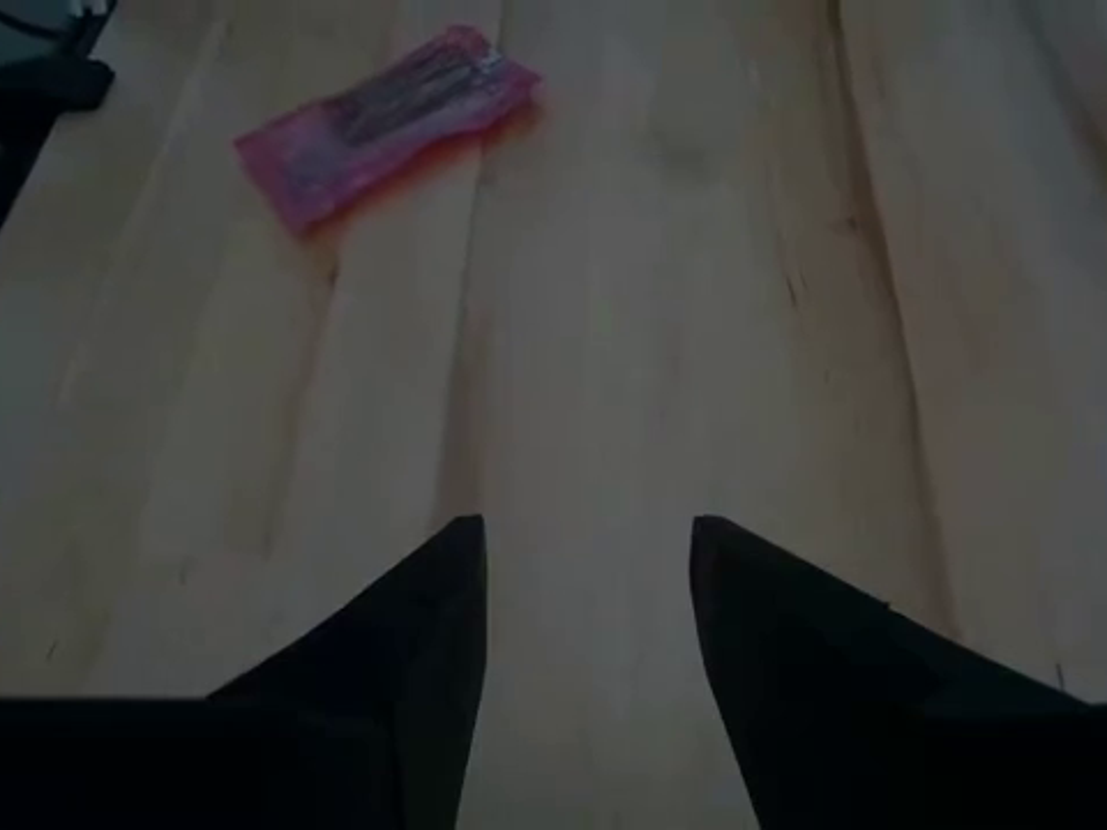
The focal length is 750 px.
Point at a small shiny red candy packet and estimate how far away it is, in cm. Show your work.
Position in the image: (330, 148)
Edges: (261, 190), (502, 55)
Apparent size = √((502 − 261)² + (190 − 55)²) = 276 px
True size ≈ 11.1 cm
Depth = focal length × true size ÷ apparent size = 750 × 11.1 ÷ 276 = 30.2 cm
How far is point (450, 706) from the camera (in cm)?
7.8
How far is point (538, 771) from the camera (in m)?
0.182
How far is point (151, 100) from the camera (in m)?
0.323
